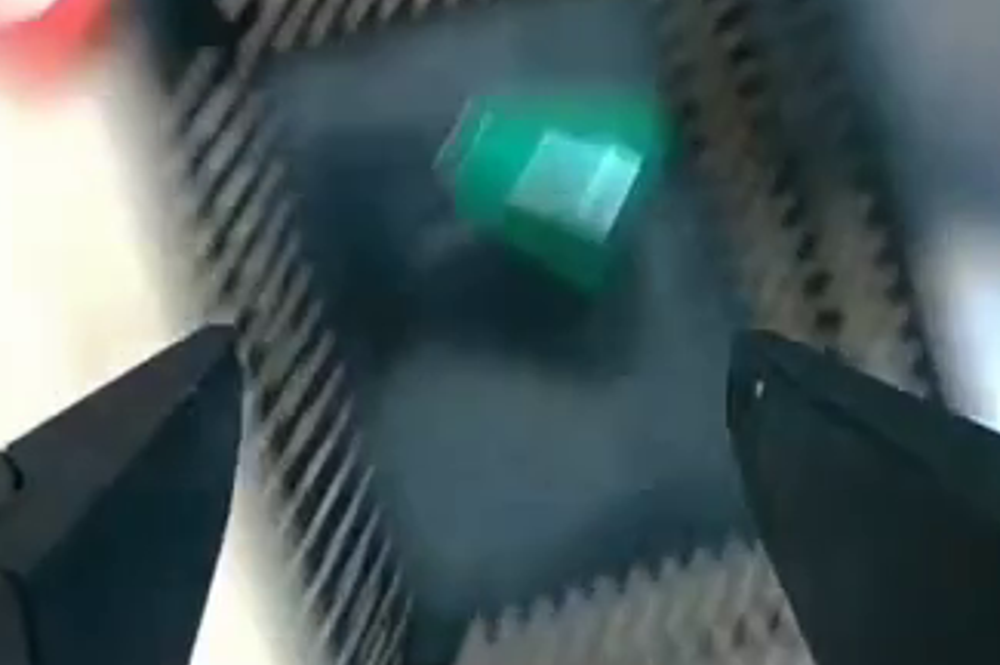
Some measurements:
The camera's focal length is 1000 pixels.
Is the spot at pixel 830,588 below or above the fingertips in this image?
below

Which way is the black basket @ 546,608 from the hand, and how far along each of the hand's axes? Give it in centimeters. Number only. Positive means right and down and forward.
+1.9, +9.7, +7.0

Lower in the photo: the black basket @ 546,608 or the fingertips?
the black basket @ 546,608

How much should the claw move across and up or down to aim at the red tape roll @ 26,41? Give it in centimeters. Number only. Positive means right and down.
-8.8, -1.5

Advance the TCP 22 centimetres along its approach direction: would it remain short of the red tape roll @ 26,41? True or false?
false

